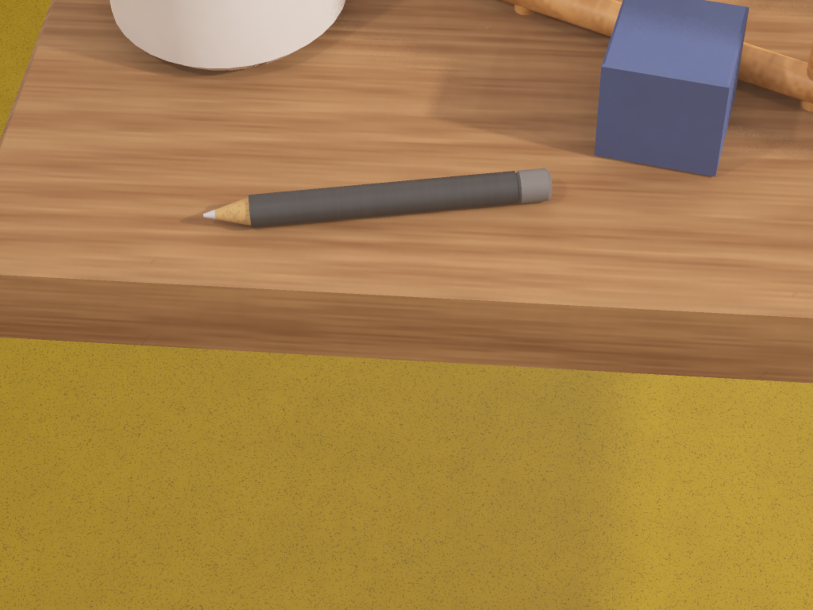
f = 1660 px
**Question:** Has the block at (670, 83) got more than 82 cm of space between it and the camera? Return a boolean.
**Answer:** false

**Question:** Distance of the pen at (388, 198) from the lens?
**Answer:** Maybe 44 cm.

**Question:** How far away from the viewer does pixel (228, 12) sit?
**Answer:** Its depth is about 46 cm.

**Question:** What's the distance from my viewpoint to pixel (645, 194)?
**Answer:** 45 cm or so.

